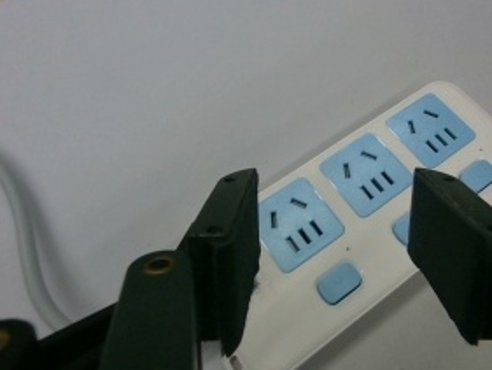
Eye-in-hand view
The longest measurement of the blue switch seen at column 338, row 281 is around 1.9 cm.
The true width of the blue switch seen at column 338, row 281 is 1.3 cm.
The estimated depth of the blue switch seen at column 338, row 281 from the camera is 16.1 cm.
